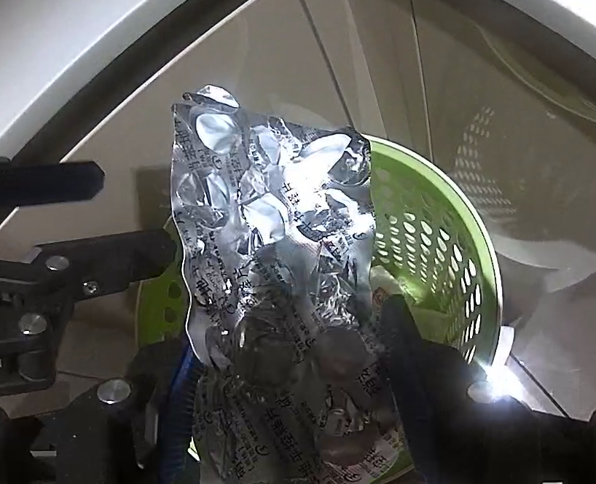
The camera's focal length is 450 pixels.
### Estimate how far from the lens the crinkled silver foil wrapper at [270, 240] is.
approx. 4.7 in

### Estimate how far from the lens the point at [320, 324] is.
approx. 4.5 in

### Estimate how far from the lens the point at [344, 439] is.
approx. 4.2 in

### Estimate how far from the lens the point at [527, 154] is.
approx. 10.9 in

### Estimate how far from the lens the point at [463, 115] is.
approx. 12.7 in

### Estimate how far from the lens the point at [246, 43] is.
approx. 12.2 in

